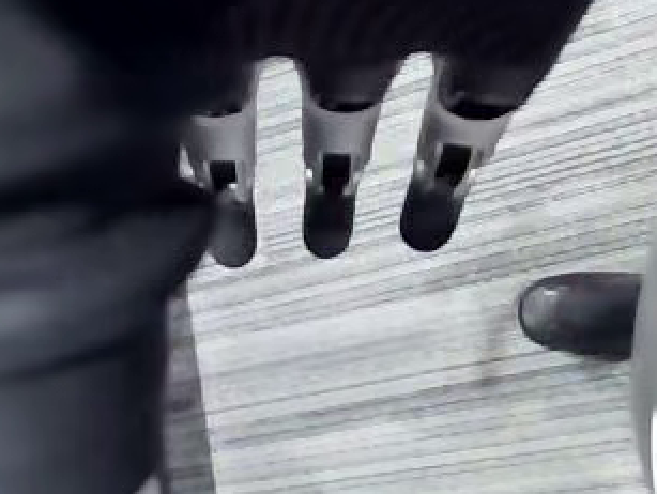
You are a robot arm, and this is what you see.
Along the camera's viewing axis, the point at 347,413 is 61.8 cm out.
Comparing the point at 409,229 with the point at 593,159, the nearer to the camera is the point at 409,229.
From where the picture was taken, the point at 568,135 is about 61.7 cm away.
The distance between the lens and the point at 446,452 is 58.3 cm.
Straight-line distance, the point at 518,420 to the point at 347,413: 15.9 cm.
The camera depth at the point at 518,420 is 57.2 cm.
